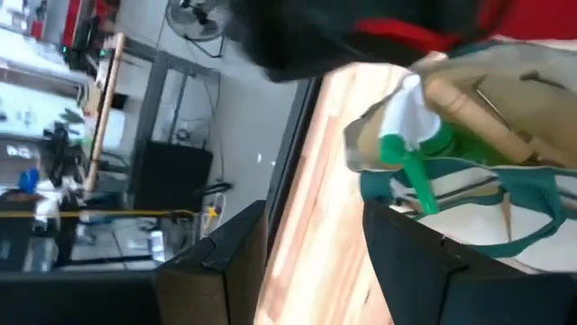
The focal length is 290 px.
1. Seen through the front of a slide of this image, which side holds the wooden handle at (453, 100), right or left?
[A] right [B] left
A
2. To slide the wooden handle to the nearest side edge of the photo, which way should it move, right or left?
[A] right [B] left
A
